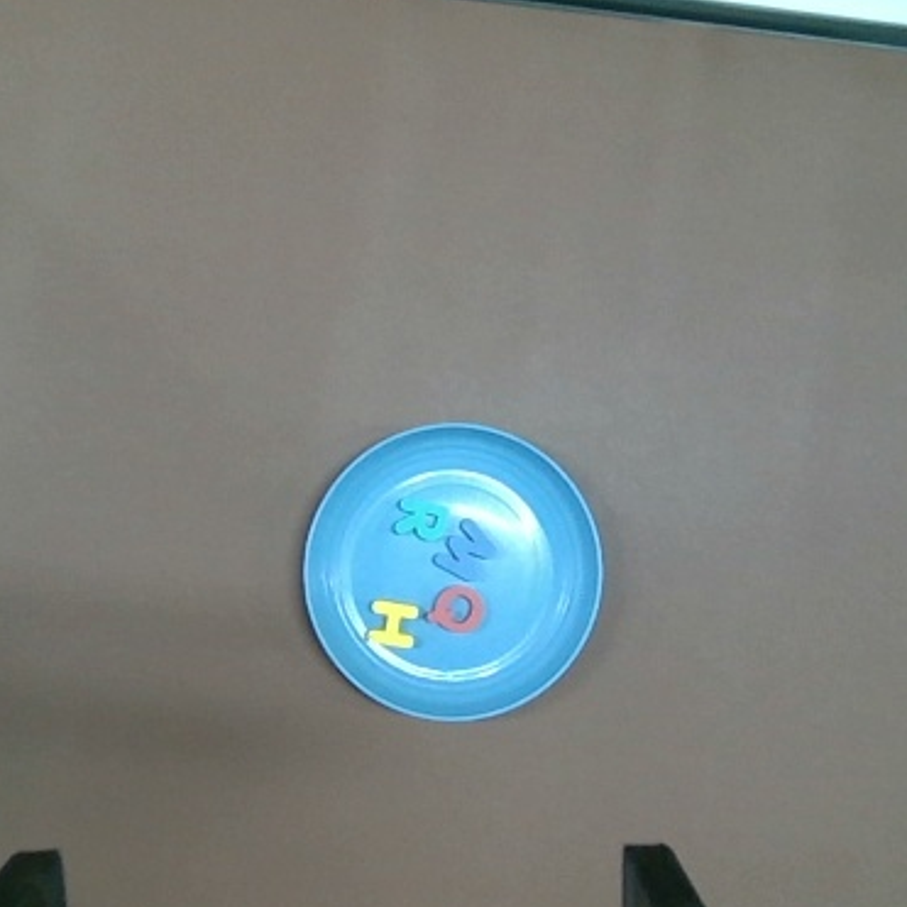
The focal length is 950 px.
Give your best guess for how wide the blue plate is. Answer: 7.8 in
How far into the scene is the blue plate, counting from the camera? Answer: 25.4 in
